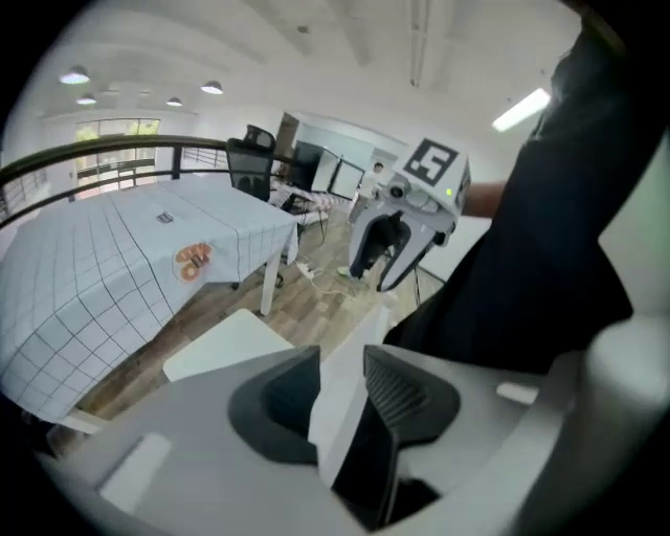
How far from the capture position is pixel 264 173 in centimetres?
118.8

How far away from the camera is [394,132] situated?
232.0cm

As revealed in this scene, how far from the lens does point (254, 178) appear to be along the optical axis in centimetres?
113.3

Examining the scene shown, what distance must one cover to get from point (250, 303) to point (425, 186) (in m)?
1.416

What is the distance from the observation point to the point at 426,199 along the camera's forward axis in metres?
0.167

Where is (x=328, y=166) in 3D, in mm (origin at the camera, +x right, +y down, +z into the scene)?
(-110, -1114, 1578)

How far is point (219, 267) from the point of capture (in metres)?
0.491

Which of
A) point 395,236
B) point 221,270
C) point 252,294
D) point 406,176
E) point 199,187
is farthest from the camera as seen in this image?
point 252,294

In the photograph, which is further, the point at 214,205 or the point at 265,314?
the point at 265,314

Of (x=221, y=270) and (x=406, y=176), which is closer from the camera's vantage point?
(x=406, y=176)

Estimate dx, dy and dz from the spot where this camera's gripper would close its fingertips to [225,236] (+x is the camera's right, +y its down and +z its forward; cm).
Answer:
(-38.6, -15.8, 35.1)

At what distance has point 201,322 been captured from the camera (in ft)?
3.041

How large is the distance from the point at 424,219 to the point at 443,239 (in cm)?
4.4

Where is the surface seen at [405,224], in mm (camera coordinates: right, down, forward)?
(87, -55, 191)

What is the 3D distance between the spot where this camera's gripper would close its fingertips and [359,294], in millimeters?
1783

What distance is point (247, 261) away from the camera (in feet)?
2.042

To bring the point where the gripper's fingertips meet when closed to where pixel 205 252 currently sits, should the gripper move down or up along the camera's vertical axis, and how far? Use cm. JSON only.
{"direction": "up", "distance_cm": 9.8}

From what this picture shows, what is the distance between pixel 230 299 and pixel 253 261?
795 millimetres

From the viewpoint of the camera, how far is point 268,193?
52.39 inches

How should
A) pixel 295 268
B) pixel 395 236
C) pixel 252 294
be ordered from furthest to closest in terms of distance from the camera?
1. pixel 295 268
2. pixel 252 294
3. pixel 395 236

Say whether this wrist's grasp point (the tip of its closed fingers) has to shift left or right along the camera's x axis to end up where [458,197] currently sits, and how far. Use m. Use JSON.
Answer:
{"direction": "right", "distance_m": 0.125}

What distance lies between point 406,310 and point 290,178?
210.0cm

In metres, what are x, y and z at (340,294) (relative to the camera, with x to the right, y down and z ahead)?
(0.030, 0.307, 1.732)

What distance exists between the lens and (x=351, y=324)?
4.736 ft

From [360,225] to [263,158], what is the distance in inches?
54.40

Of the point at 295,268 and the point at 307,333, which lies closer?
the point at 307,333

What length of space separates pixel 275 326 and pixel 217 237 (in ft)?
2.984
